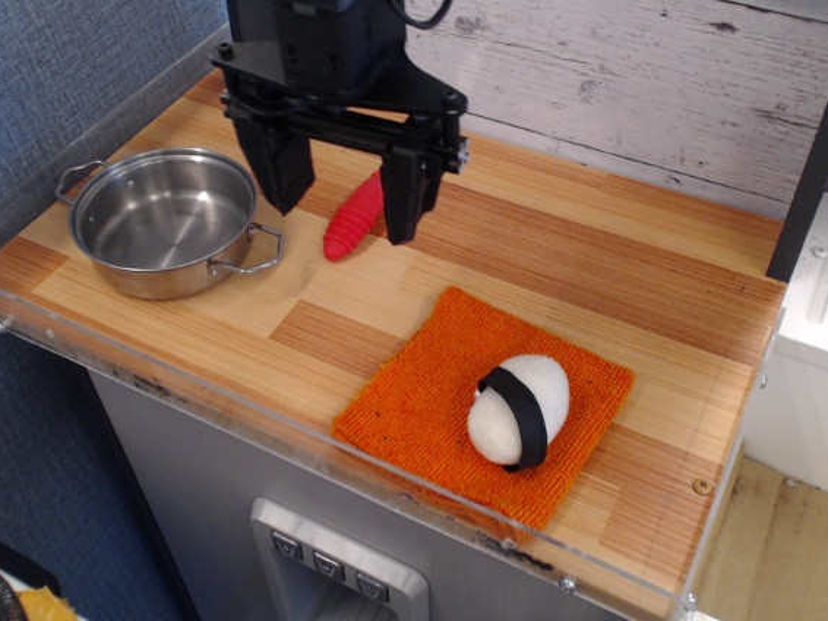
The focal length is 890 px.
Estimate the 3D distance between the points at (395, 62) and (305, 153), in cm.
6.6
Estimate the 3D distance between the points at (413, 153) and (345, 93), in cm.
3.1
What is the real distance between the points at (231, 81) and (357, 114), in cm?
5.2
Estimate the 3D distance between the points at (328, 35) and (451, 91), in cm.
4.7
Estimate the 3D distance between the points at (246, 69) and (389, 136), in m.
0.059
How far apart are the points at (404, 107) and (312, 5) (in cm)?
4.6
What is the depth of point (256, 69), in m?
0.327
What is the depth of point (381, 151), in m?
0.331
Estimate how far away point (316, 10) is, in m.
0.290
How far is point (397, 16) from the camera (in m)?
0.325
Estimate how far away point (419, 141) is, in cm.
31.5
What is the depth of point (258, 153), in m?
0.347
